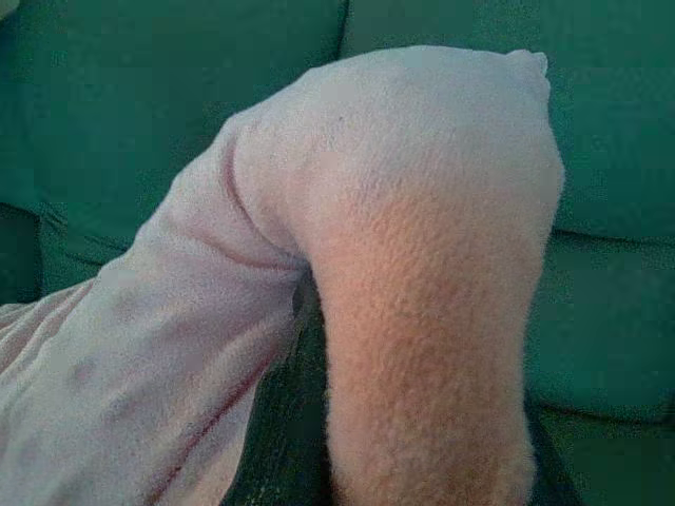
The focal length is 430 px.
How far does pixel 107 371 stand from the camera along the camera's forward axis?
0.099 m

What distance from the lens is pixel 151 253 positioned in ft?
0.375

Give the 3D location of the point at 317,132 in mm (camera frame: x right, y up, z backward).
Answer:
(-4, 21, -74)

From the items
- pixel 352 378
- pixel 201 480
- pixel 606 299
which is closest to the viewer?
pixel 352 378

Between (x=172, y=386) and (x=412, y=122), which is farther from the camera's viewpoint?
(x=172, y=386)

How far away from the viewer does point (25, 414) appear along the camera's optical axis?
0.351 ft

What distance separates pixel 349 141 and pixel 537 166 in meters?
0.029

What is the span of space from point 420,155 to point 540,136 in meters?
0.025

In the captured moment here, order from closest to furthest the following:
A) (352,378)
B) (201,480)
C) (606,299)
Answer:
(352,378) → (201,480) → (606,299)

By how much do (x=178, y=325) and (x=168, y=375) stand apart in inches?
0.45

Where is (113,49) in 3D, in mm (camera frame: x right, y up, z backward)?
(-285, 255, -535)

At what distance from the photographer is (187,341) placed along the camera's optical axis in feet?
0.326

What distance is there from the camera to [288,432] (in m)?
0.059

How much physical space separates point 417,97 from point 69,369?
0.333ft

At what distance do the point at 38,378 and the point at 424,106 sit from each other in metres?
0.115

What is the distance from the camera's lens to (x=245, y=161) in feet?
0.322

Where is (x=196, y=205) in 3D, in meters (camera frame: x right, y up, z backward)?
(-0.036, 0.012, -0.107)

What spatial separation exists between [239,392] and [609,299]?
556 mm

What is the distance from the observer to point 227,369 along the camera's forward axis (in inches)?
3.88

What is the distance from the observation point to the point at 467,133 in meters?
0.063

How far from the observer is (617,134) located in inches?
17.89

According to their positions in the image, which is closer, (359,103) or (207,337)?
(359,103)
